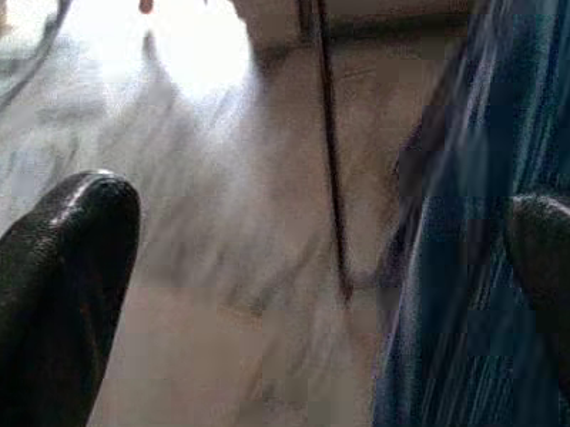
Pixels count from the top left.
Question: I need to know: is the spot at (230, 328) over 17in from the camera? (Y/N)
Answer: Y

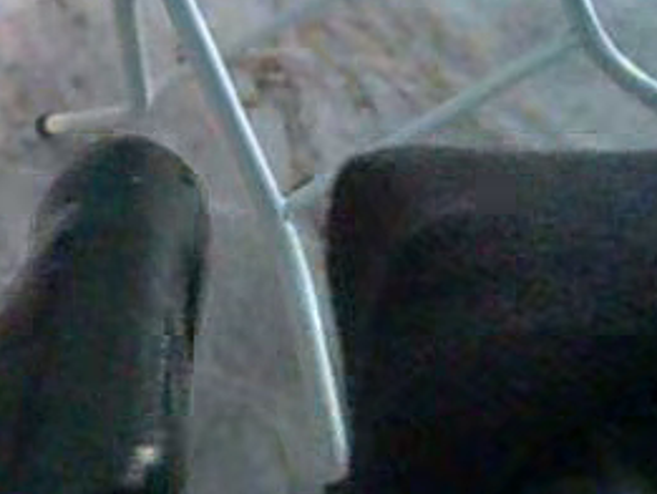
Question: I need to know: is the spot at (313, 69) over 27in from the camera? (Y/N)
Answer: Y

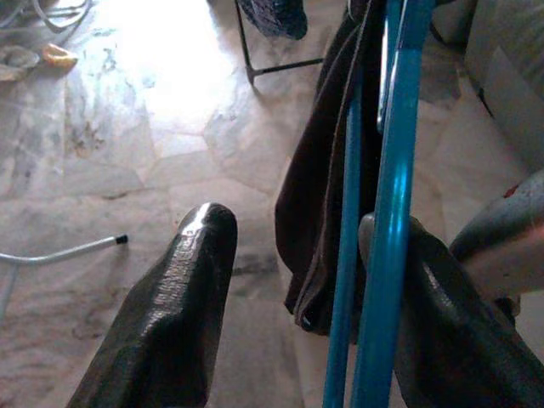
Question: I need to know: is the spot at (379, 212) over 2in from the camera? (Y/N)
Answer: Y

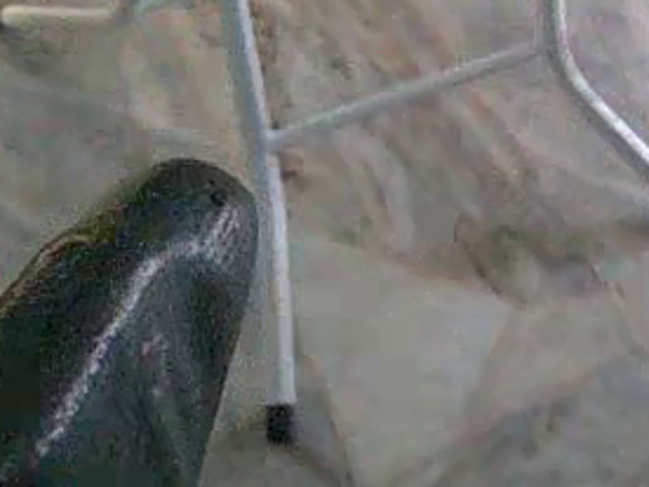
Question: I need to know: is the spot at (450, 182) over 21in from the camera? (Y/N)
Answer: Y

